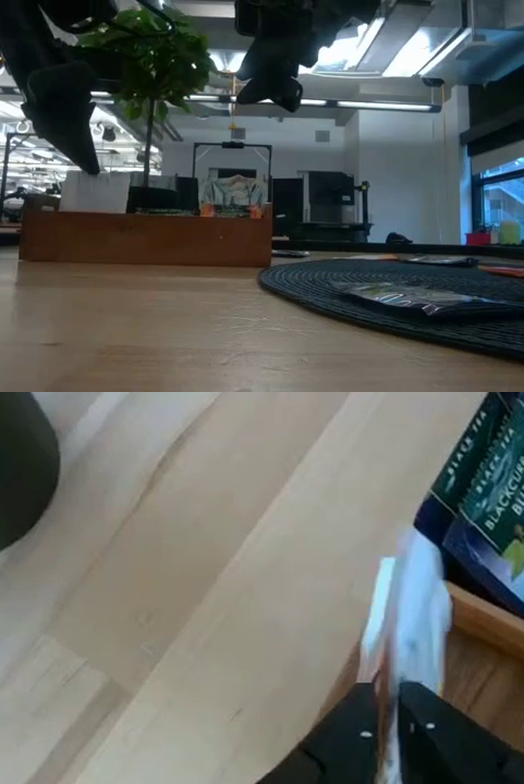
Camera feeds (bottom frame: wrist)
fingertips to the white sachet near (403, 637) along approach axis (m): 0.01
